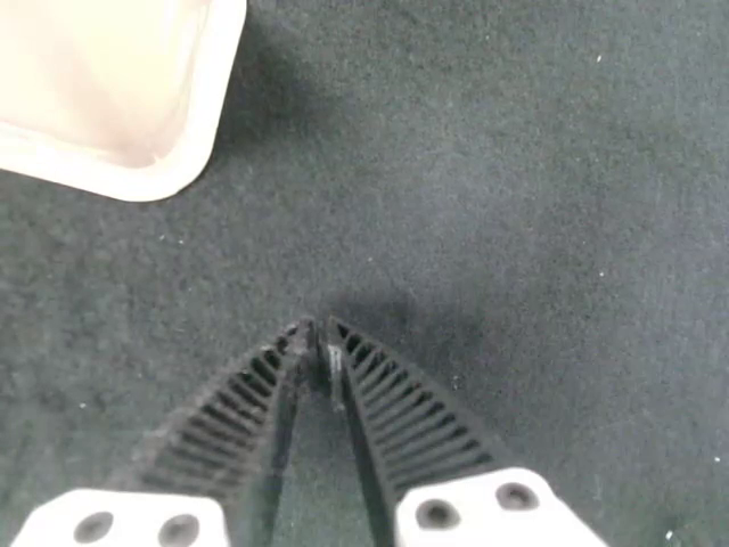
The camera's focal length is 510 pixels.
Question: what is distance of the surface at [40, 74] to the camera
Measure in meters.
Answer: Around 0.12 m.

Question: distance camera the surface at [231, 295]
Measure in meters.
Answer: Around 0.13 m.

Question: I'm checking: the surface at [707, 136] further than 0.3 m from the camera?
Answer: No.

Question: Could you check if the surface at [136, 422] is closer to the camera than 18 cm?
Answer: Yes.

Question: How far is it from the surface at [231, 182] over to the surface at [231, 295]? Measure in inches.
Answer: Around 1 in.

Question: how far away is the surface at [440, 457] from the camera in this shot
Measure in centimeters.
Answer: Around 9 cm.

